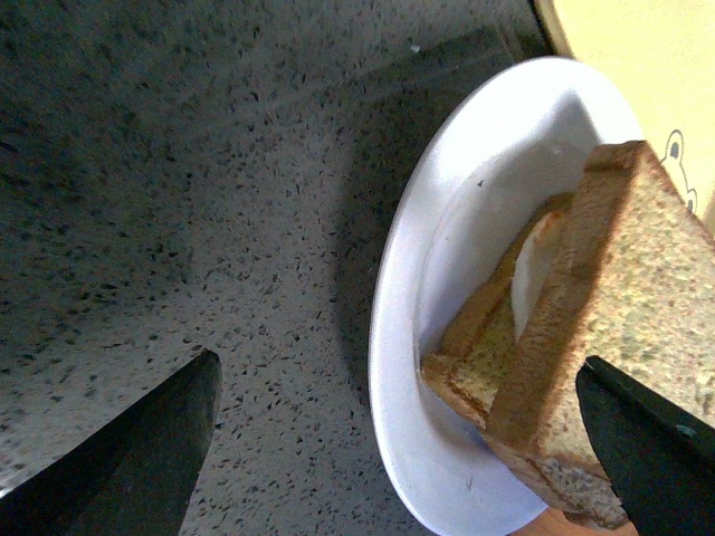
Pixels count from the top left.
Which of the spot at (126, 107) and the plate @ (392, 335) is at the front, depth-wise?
spot at (126, 107)
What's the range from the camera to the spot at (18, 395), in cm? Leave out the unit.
10.2
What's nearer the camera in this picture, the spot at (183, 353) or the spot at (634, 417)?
spot at (634, 417)
